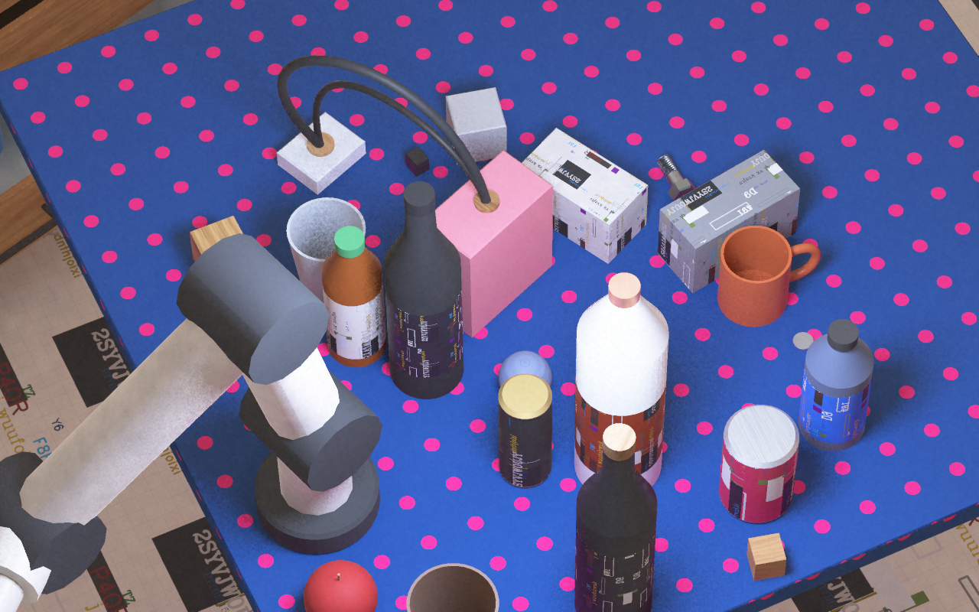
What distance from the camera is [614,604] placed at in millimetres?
3398

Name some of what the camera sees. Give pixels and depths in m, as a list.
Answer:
- box (590, 195): 3.666 m
- bottle (620, 377): 3.355 m

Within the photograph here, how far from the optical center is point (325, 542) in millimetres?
3485

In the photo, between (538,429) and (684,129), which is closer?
(538,429)

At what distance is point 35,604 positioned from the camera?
4488 mm

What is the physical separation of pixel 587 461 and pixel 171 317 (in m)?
0.479

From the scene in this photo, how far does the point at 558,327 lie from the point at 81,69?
621 millimetres

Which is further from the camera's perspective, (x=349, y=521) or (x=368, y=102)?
(x=368, y=102)

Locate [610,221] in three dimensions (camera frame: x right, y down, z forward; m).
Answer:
(0.125, -0.087, 3.647)

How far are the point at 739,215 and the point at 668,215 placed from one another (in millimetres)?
73

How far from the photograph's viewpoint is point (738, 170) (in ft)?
12.041

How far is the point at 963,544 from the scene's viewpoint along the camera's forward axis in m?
4.526

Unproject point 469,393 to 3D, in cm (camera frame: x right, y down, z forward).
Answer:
(-2.1, 8.9, 361.2)

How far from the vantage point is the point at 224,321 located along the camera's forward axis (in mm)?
3158

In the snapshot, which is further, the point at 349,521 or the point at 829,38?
the point at 829,38

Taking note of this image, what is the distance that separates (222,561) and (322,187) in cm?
90.7

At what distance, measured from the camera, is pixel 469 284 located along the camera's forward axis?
3572 mm

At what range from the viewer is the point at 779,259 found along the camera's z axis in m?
3.653
